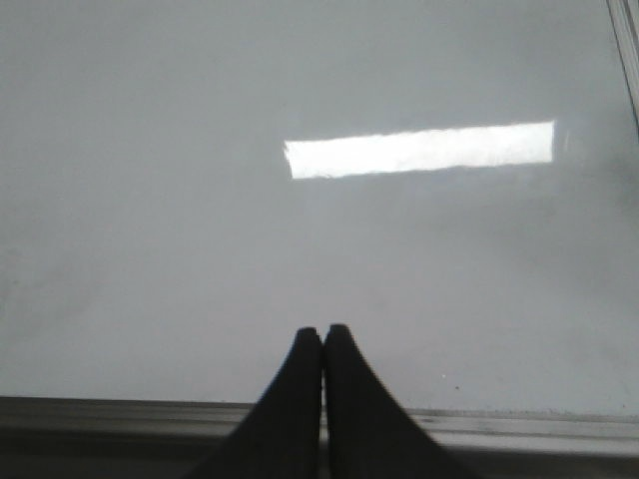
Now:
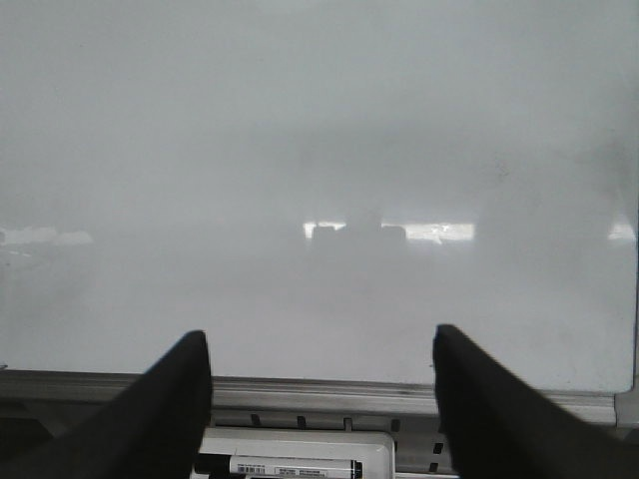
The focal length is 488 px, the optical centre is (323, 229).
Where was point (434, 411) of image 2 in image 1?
[465, 446]
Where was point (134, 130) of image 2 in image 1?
[169, 159]
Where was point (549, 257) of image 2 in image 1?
[573, 266]
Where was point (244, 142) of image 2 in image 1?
[266, 166]
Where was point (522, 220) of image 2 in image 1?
[538, 229]
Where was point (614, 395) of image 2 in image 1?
out of view
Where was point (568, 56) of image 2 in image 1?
[558, 89]
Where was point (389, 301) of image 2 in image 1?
[406, 316]
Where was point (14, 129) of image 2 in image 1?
[63, 161]
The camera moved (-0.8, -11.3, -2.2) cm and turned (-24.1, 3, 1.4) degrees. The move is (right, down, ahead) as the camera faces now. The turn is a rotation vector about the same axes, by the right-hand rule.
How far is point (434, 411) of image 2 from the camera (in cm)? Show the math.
Match in image 1: (465, 446)
Lens distortion: small
With the camera's turn undone = (465, 446) rotated by (24.1, -3, -1.4) degrees = (429, 224)
Disparity in y = 224 - 411 = -187 px
Pixels from centre = 224 - 229 = -5 px
Depth = (focal length · move down - pixels from centre · move ahead) / disparity = (488 · (-11.3) - (-5) · (-2.2)) / (-187) = (-5514.4 - 11) / (-187) = -5525.4 / (-187) = 29.5 cm
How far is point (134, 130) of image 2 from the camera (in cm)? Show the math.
Match in image 1: (169, 159)
Lens distortion: small
With the camera's turn undone = (169, 159) rotated by (24.1, -3, -1.4) degrees = (106, -78)
Disparity in y = -78 - 130 = -208 px
Pixels from centre = -78 - 229 = -307 px
Depth = (focal length · move down - pixels from centre · move ahead) / disparity = (488 · (-11.3) - (-307) · (-2.2)) / (-208) = (-5514.4 - 675.4) / (-208) = -6189.8 / (-208) = 29.8 cm
